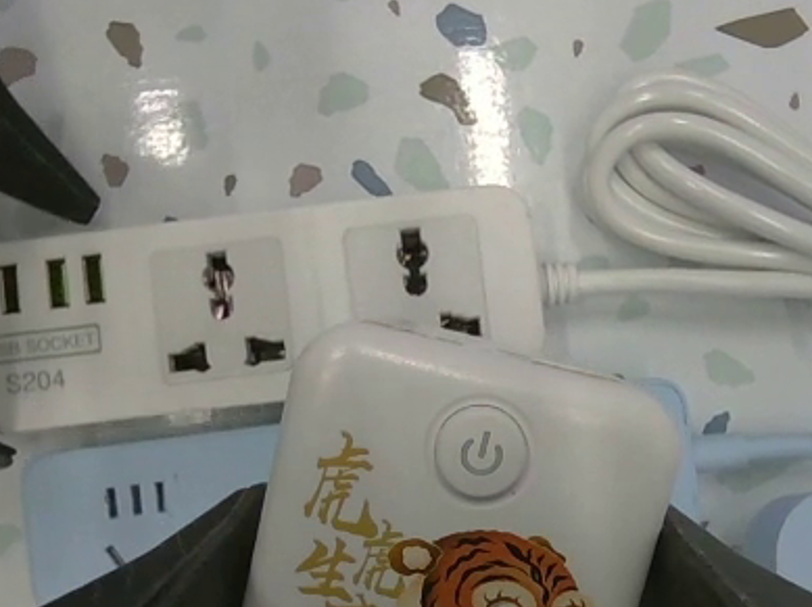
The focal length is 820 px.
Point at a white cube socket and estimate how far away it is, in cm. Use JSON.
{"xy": [466, 503], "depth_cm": 11.4}
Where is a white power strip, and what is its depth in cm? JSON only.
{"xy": [178, 316], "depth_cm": 20.7}
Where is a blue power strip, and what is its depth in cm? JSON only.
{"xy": [99, 503], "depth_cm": 20.9}
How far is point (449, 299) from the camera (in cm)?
20.7
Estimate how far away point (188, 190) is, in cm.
23.9
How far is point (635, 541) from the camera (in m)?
0.115
